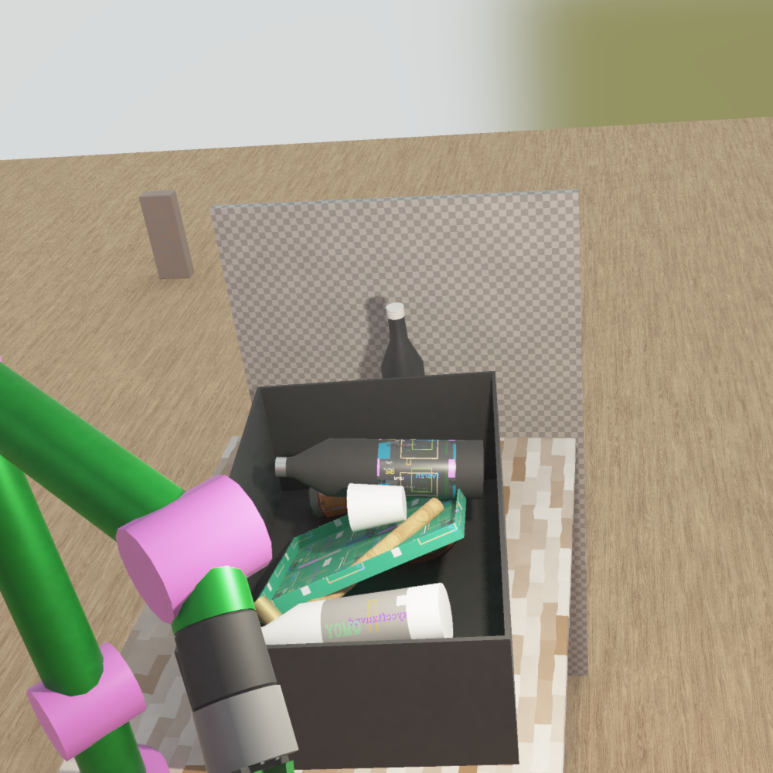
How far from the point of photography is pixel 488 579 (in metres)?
1.59

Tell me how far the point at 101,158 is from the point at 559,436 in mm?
4928

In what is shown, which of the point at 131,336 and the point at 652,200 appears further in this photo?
the point at 652,200

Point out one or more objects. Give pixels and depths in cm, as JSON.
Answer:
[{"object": "tray", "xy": [348, 547], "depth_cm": 156.2}]

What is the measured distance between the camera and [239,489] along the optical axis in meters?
0.92

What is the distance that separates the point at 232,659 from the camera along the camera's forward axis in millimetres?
866

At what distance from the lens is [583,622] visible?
2.34 meters

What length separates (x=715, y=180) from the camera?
192.46 inches

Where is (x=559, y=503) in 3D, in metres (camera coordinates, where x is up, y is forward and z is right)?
(-0.197, 1.736, 0.290)

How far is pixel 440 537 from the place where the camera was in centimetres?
135.4

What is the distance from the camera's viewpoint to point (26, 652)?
8.909ft

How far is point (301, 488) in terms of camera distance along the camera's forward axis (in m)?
1.84

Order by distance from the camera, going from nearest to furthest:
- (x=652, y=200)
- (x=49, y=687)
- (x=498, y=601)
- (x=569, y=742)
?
(x=49, y=687), (x=498, y=601), (x=569, y=742), (x=652, y=200)

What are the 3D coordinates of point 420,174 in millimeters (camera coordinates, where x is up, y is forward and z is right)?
(1112, 5418, 176)

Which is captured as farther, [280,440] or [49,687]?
[280,440]

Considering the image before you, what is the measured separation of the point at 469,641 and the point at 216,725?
42.0 centimetres

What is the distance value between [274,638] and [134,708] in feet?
0.61

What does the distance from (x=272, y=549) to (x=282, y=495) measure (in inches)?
5.74
